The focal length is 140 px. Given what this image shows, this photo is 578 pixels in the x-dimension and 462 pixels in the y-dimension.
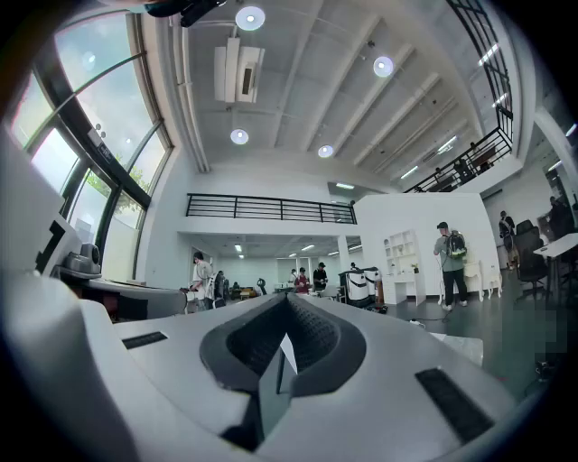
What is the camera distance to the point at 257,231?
3779mm

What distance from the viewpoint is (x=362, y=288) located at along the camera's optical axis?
325.5 cm

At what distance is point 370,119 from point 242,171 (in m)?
5.090

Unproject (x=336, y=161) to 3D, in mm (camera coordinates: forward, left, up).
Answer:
(5736, -2127, 3050)

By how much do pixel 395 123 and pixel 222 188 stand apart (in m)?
6.624

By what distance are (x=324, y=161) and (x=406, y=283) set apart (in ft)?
17.734

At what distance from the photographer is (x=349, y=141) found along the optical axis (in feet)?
15.722

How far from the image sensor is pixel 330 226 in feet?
14.695

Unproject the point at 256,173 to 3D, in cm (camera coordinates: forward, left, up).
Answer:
(455.1, 116.7, 192.6)

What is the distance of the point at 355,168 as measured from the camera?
6006 mm

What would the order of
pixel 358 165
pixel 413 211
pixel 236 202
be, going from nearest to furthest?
pixel 413 211
pixel 236 202
pixel 358 165

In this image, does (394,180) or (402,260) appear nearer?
(402,260)

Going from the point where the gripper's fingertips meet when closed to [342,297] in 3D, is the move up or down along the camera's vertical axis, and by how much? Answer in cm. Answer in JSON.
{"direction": "down", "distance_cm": 183.1}

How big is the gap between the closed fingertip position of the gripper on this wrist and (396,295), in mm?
4082

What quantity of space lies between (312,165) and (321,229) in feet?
9.168

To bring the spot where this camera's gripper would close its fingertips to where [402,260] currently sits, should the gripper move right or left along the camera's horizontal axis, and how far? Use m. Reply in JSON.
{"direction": "right", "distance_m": 3.034}

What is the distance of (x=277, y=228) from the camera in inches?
156.06

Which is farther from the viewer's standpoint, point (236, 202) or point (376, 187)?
point (376, 187)

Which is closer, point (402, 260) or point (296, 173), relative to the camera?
point (402, 260)

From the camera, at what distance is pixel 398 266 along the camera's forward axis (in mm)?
3097

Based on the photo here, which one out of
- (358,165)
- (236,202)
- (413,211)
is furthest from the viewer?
(358,165)

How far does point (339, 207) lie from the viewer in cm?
526.0

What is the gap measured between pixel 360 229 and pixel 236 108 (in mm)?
5769

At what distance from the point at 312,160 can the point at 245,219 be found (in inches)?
150.32

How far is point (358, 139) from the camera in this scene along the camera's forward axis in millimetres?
4668

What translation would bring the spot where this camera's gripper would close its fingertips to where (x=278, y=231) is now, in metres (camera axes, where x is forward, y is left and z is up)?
(3.842, 0.327, -0.040)

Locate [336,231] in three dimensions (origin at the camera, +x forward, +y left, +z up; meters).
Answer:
(4.495, -1.573, -0.109)
